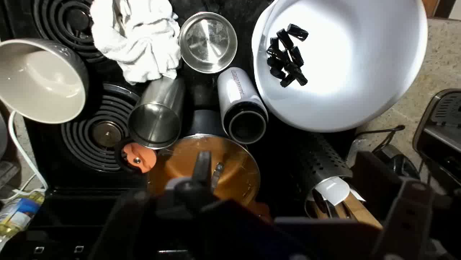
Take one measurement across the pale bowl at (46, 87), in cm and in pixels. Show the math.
Physical size ~ 15.6 cm
Opposite edges: (44, 39), (44, 123)
Size in the image = 123 - 39 = 84 px
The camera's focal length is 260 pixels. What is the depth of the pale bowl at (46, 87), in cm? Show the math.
Depth = focal length * physical size / size in the image = 260 * 15.6 / 84 = 48.3 cm
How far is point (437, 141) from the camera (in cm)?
68.5
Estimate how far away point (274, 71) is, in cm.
53.4
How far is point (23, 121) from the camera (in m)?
0.594
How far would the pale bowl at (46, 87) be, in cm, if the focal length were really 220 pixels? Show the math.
Depth = focal length * physical size / size in the image = 220 * 15.6 / 84 = 40.9 cm
